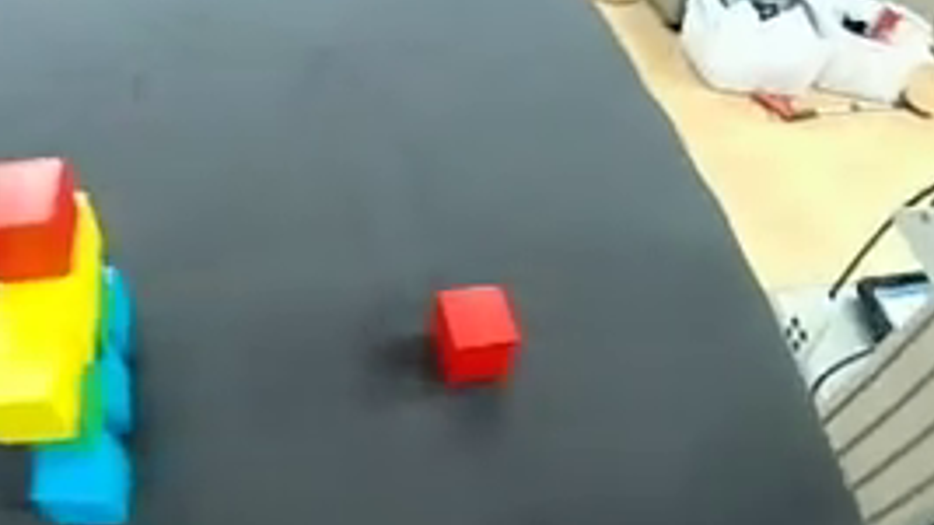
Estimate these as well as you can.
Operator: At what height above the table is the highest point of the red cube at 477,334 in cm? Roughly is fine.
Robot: 3 cm.
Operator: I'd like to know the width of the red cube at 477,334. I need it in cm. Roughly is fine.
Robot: 4 cm.
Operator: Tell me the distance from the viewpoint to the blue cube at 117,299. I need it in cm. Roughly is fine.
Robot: 31 cm.
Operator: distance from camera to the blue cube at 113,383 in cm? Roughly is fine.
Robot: 29 cm.
